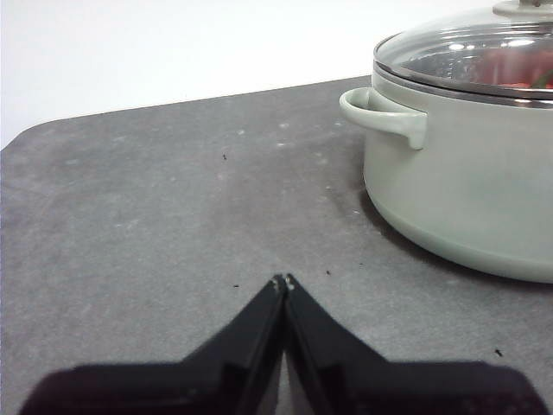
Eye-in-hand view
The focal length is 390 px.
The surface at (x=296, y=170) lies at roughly 45.6 centimeters from the camera.
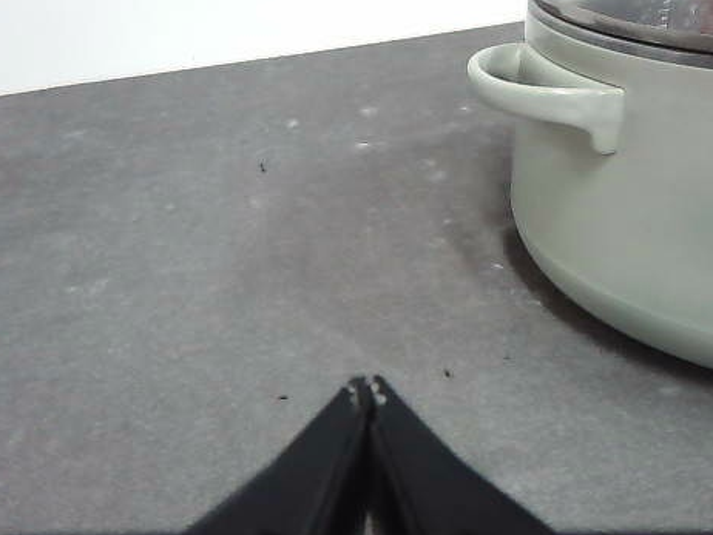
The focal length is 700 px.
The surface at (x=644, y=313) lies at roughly 27.1 centimeters from the camera.
